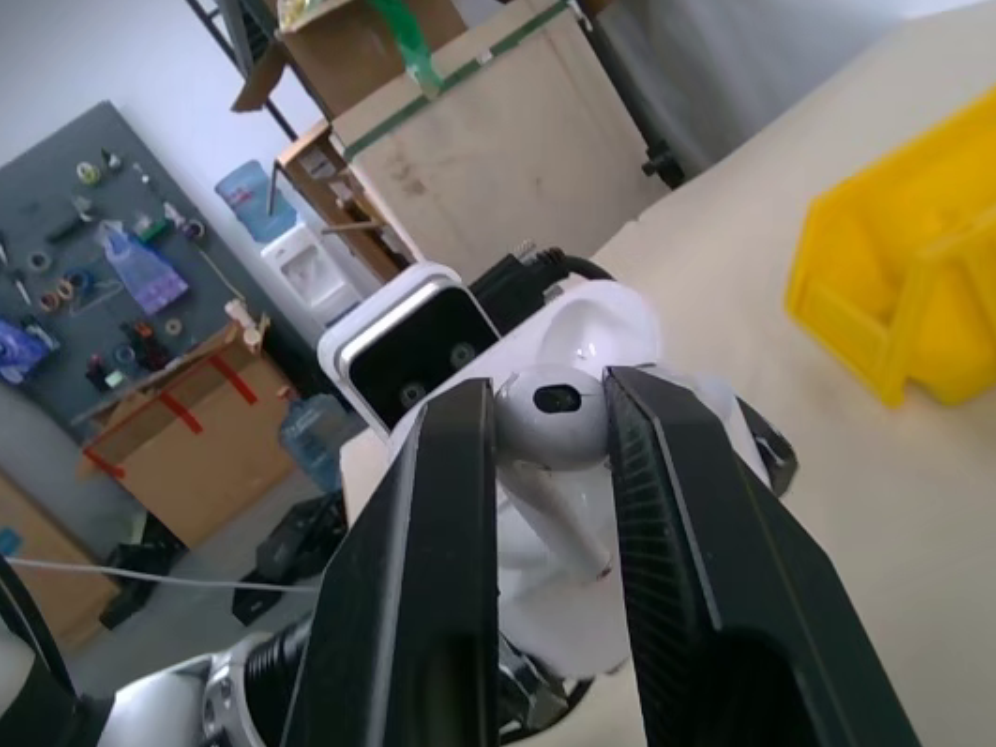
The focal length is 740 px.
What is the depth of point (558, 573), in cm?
11.8
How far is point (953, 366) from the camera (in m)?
0.324
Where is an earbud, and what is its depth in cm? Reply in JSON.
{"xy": [558, 402], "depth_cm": 10.6}
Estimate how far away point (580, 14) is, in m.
1.041
